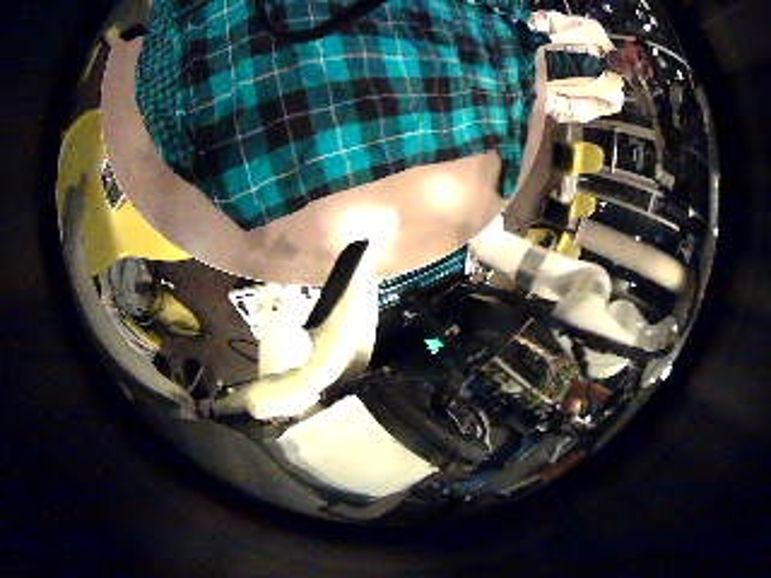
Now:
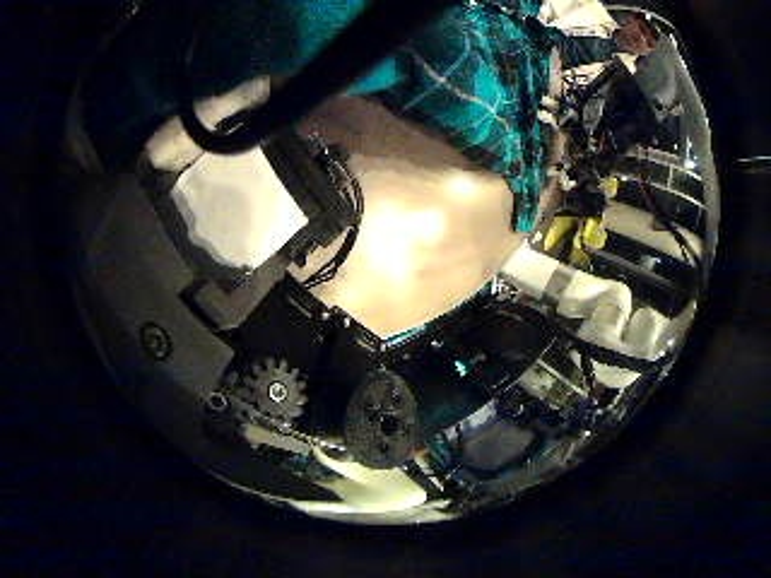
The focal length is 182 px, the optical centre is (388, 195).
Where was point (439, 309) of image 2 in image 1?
[414, 263]
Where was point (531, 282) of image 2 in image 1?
[505, 260]
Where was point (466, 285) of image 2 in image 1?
[441, 242]
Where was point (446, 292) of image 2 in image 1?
[422, 244]
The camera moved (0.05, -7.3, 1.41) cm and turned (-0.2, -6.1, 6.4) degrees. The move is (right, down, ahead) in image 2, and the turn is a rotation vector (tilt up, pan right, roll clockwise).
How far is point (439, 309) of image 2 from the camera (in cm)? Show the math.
In image 1: (414, 263)
Lens distortion: too large to triangulate
Depth by eye ≈ 22.9 cm
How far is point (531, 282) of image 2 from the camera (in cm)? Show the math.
In image 1: (505, 260)
Lens distortion: too large to triangulate
Depth by eye ≈ 28.8 cm
